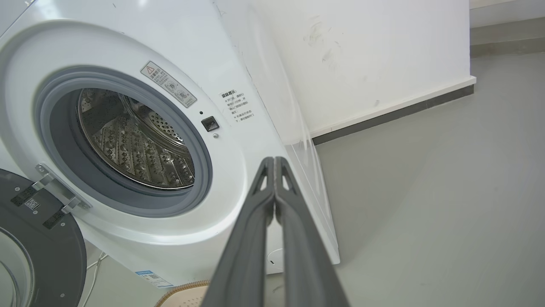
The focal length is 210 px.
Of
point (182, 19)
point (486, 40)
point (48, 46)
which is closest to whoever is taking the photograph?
point (182, 19)

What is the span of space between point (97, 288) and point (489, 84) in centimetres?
189.1

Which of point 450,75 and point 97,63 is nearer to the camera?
point 97,63

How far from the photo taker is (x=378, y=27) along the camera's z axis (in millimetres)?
738

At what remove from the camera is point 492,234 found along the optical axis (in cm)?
44.4

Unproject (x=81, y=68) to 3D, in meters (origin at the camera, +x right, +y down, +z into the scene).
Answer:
(-0.284, -0.124, 0.306)

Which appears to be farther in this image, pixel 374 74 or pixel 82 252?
pixel 374 74

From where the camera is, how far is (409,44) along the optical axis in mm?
756

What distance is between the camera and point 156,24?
24.7 cm

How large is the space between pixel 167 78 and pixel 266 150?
0.591 feet

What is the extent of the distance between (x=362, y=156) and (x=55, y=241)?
937mm

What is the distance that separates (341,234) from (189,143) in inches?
19.71

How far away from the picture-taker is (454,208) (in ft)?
1.731

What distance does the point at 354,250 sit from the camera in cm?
56.0

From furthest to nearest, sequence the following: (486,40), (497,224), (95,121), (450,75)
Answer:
(486,40)
(450,75)
(95,121)
(497,224)

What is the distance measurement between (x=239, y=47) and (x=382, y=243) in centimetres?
57.2

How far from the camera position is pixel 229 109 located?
0.996ft

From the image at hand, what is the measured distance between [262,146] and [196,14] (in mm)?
191

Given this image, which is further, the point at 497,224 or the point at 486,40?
the point at 486,40

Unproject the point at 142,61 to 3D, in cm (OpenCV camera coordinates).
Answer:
(-18.1, -12.6, 29.3)

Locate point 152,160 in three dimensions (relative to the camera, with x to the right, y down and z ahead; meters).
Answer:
(-0.431, 0.034, 0.763)

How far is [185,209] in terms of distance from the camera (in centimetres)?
46.5

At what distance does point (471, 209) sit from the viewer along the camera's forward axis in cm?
50.5
